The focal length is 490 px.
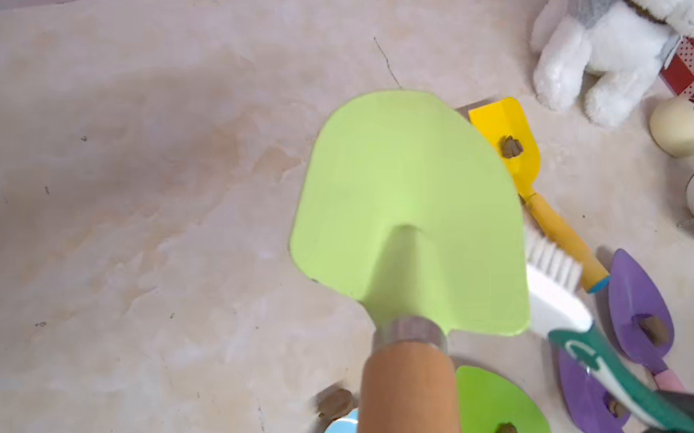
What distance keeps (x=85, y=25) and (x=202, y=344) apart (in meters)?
0.283

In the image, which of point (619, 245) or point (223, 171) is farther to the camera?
point (619, 245)

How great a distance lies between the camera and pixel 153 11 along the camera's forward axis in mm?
484

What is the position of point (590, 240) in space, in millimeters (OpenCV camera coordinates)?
(247, 23, 466)

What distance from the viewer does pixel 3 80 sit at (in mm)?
422

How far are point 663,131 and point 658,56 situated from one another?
10.0 cm

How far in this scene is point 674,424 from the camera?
193mm

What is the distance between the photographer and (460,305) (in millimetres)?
132

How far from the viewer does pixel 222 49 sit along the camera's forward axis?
18.93 inches

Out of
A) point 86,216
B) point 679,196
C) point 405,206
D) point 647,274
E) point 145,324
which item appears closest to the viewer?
point 405,206

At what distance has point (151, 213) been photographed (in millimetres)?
394

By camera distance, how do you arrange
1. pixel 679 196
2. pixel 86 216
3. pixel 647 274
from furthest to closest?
1. pixel 679 196
2. pixel 647 274
3. pixel 86 216

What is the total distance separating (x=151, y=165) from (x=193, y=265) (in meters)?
0.087

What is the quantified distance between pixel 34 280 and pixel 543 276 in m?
0.332

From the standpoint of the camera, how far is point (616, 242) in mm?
471

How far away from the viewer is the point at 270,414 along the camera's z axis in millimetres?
341

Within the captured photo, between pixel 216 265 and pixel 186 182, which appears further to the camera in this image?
pixel 186 182

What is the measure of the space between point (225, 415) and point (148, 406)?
0.160ft

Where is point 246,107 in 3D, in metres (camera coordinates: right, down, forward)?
(-0.085, -0.088, 0.455)

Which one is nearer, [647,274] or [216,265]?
[216,265]

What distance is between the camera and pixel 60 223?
377mm

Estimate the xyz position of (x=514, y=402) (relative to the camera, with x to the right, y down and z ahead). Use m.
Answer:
(0.134, 0.140, 0.365)

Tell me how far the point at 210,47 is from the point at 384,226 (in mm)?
394
